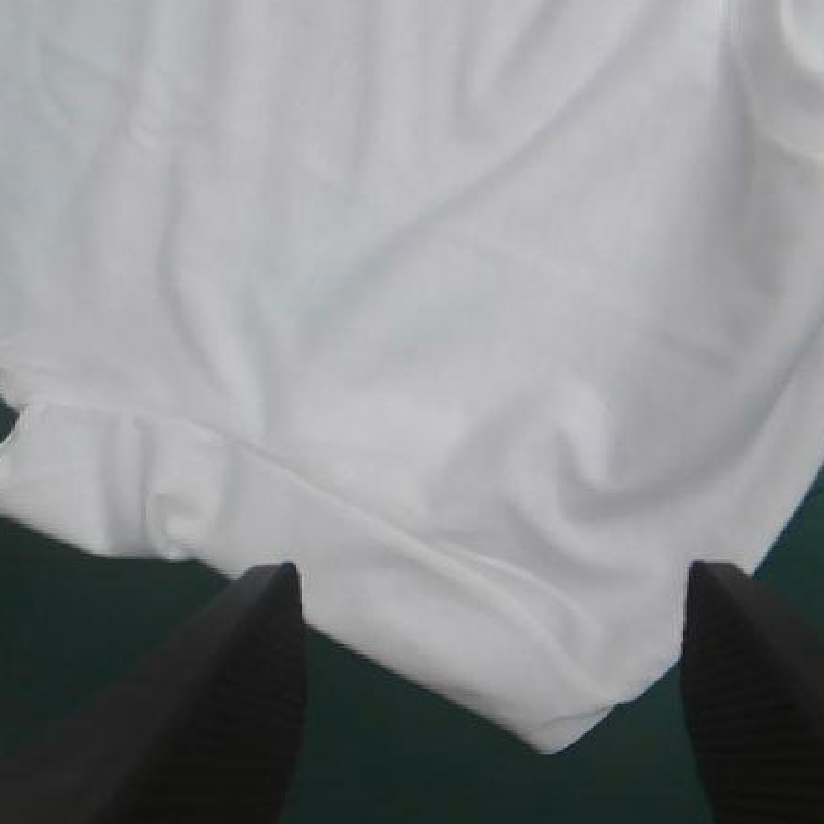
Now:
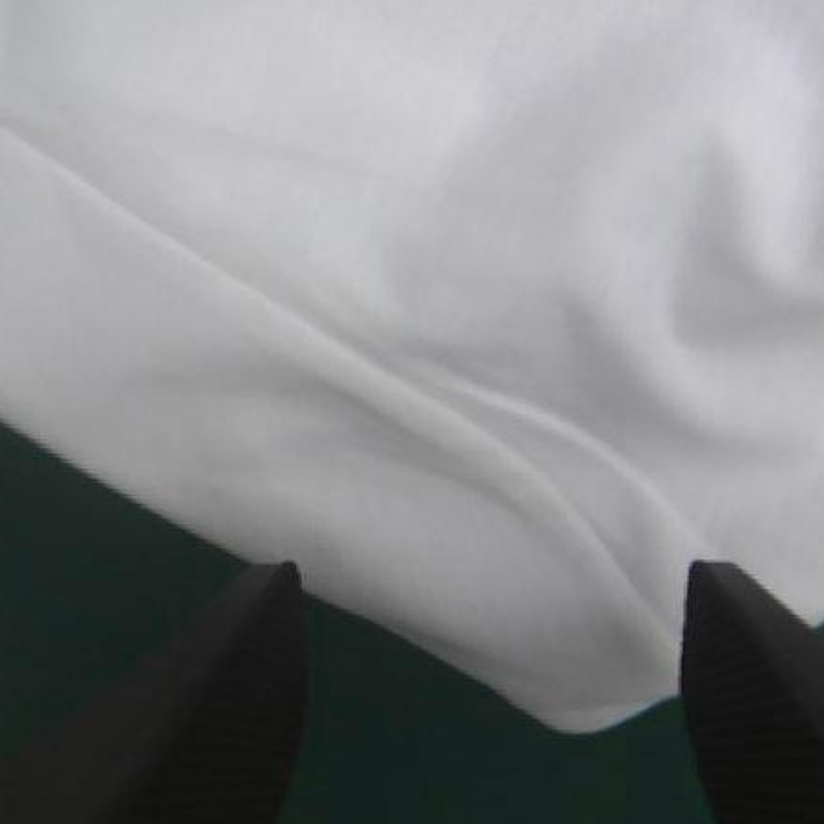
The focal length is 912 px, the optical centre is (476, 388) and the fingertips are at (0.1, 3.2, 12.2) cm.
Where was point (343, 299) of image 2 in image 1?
[408, 513]
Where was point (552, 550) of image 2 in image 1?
[525, 639]
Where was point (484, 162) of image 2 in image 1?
[463, 444]
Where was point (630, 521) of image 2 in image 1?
[563, 622]
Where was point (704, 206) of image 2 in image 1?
[563, 457]
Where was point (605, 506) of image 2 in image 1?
[549, 614]
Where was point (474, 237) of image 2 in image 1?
[462, 478]
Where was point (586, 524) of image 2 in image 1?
[541, 625]
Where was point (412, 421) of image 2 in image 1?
[445, 573]
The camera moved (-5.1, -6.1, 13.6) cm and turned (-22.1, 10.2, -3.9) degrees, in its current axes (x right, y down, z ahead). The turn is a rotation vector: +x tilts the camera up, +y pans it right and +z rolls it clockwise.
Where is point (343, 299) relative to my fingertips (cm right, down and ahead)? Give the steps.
In image 1: (408, 513)
Lens distortion: small
Corrected for the turn = (408, 513) rotated by (22.1, -10.2, 3.9) degrees = (239, 142)
Disparity in y = 142 - 299 = -157 px
Pixels from centre = 142 - 388 = -246 px
Depth = (focal length × move down - pixels from centre × move ahead) / disparity = (912 × (-6.1) - (-246) × 13.6) / (-157) = (-5563.2 - (-3345.6)) / (-157) = -2217.6 / (-157) = 14.1 cm
Right of the camera = (x - centre x) × depth / focal length = (343 - 476) × 14.1 / 912 = -2.1 cm
Down from the camera = (y - centre y) × depth / focal length = (299 - 388) × 14.1 / 912 = -1.4 cm
From the fingertips = (right, down, depth) - fingertips = (-2.1, -1.4, 14.1) - (0.1, 3.2, 12.2) = (-2.2, -4.6, 1.9) cm
If I closed now, would that point be between the fingertips? no
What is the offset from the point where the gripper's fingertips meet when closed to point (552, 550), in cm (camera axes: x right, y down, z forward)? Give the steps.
In image 1: (525, 639)
Lens distortion: small
Corrected for the turn = (525, 639) rotated by (22.1, -10.2, 3.9) degrees = (356, 278)
Disparity in y = 278 - 550 = -272 px
Pixels from centre = 278 - 388 = -110 px
Depth = (focal length × move down - pixels from centre × move ahead) / disparity = (912 × (-6.1) - (-110) × 13.6) / (-272) = (-5563.2 - (-1496)) / (-272) = -4067.2 / (-272) = 15.0 cm
Right of the camera = (x - centre x) × depth / focal length = (552 - 476) × 15.0 / 912 = 1.2 cm
Down from the camera = (y - centre y) × depth / focal length = (550 - 388) × 15.0 / 912 = 2.7 cm
From the fingertips = (right, down, depth) - fingertips = (1.2, 2.7, 15.0) - (0.1, 3.2, 12.2) = (1.1, -0.5, 2.8) cm
If I closed now, would that point be between the fingertips? no
